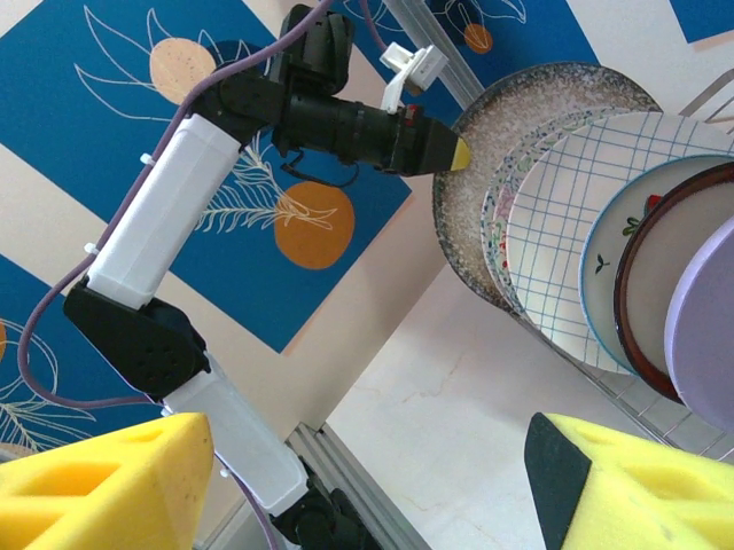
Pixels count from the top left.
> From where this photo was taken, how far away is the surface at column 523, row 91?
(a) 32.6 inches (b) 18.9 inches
(b)
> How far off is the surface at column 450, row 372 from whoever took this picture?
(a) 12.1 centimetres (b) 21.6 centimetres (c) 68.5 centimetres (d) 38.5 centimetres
(c)
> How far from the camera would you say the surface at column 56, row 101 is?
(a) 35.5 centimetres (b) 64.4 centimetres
(b)
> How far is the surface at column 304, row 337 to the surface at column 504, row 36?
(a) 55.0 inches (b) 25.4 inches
(b)
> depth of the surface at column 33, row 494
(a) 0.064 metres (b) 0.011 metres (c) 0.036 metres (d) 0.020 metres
(a)
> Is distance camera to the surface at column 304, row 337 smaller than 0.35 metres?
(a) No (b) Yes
(a)
